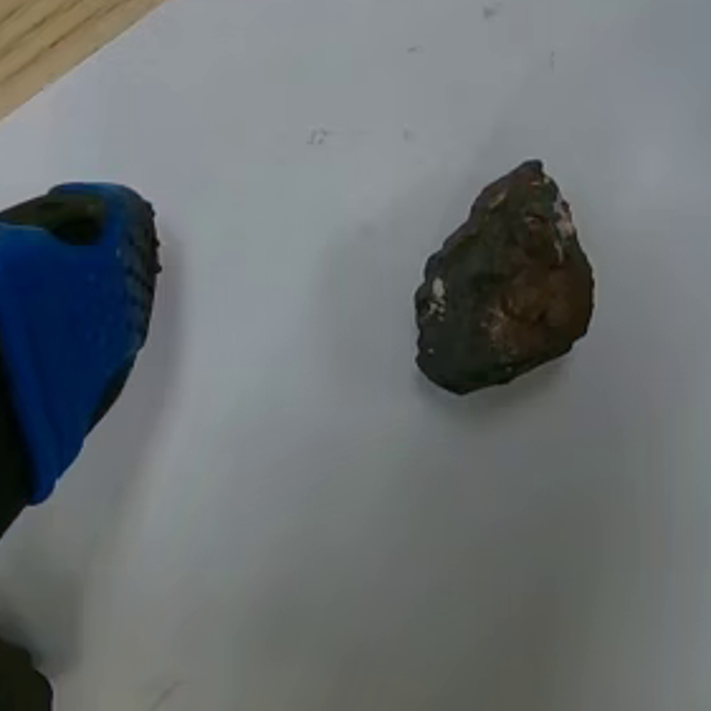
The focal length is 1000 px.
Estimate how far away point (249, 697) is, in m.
0.137
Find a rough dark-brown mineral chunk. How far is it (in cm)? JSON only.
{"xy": [504, 294], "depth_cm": 10.9}
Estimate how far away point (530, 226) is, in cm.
11.1
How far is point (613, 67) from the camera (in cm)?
12.7
